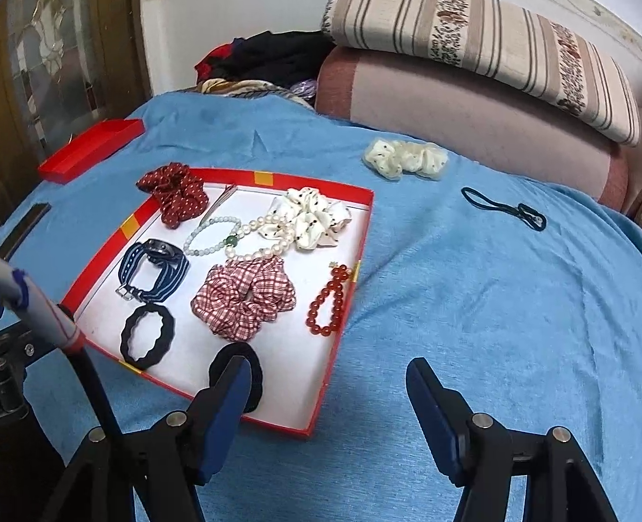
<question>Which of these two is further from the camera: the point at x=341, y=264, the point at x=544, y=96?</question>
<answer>The point at x=544, y=96 sits farther back.</answer>
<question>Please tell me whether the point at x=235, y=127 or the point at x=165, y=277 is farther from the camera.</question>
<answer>The point at x=235, y=127 is further.</answer>
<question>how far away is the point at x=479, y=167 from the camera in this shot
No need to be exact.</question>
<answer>474 mm.</answer>
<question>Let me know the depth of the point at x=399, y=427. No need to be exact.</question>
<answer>The depth is 176 mm.</answer>
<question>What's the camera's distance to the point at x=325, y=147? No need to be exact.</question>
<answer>459 mm.</answer>
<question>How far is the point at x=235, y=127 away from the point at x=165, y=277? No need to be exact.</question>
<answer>That's roughly 390 mm.</answer>
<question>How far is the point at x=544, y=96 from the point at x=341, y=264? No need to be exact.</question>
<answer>Somewhere around 537 mm.</answer>
